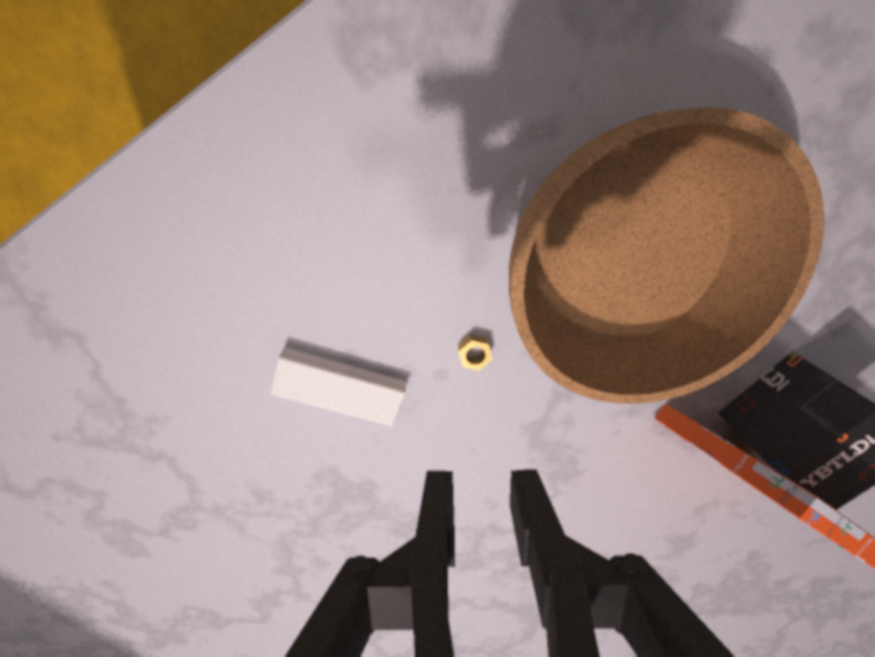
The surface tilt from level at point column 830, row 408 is 90°.
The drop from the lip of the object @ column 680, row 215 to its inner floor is 3.5 centimetres.
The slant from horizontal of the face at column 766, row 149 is 85°.
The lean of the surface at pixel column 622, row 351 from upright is 20°.
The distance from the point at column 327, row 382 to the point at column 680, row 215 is 18.9 centimetres.
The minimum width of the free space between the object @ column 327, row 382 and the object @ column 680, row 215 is 7.3 centimetres.
